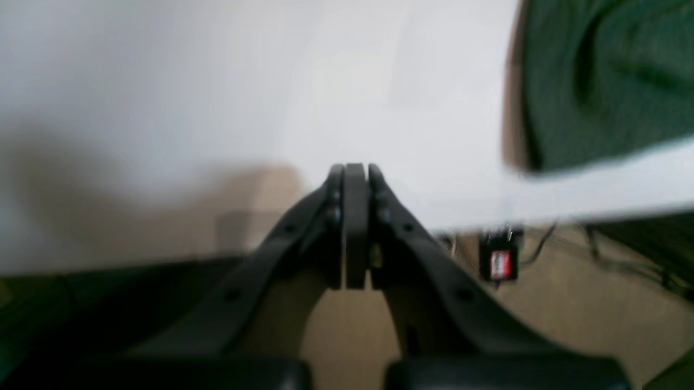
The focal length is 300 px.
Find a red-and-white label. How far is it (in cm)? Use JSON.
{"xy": [500, 260], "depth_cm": 77.1}
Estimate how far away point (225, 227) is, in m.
0.162
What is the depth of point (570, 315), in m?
0.894
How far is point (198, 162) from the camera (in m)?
0.154
